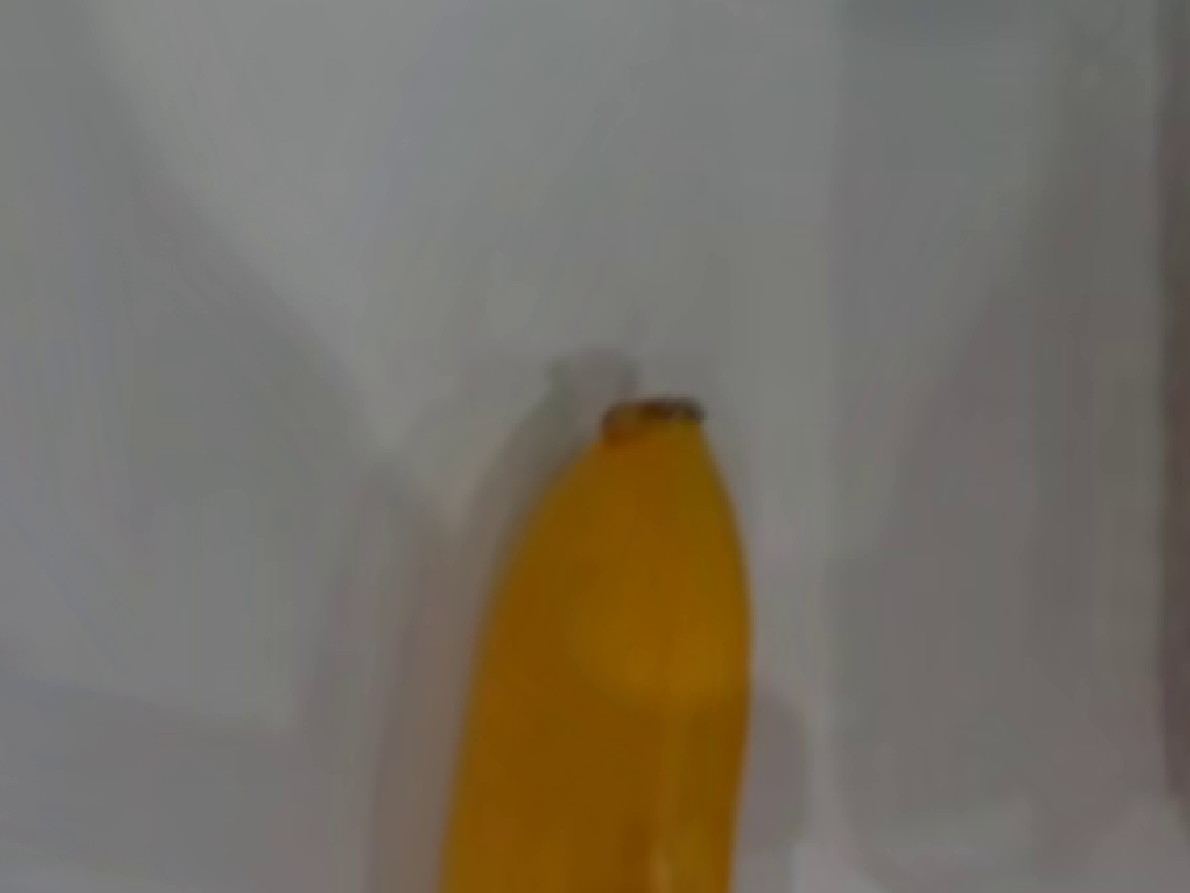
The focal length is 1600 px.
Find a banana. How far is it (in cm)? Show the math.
Position in the image: (600, 773)
Edge pixels: (463, 739), (741, 763)
Size in the image = sqrt((741 - 463)^2 + (763 - 739)^2) = 279 px
True size ≈ 3.7 cm
Distance = focal length * true size / size in the image = 1600 * 3.7 / 279 = 21.2 cm
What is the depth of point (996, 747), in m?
0.26
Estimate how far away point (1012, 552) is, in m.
0.26
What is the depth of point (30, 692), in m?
0.21
